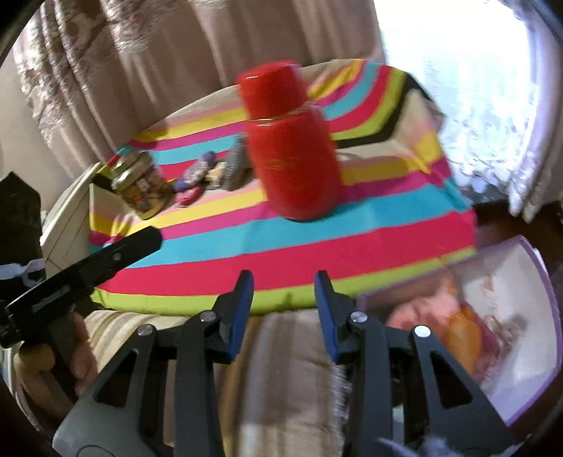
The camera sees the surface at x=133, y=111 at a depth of 57.4cm.
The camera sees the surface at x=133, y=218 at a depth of 53.2cm.
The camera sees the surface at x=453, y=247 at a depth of 22.8cm.
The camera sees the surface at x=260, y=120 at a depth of 24.7cm.
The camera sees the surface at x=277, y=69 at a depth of 20.5cm.
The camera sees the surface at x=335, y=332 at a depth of 7.0cm.
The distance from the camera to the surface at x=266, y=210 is 38.2cm.
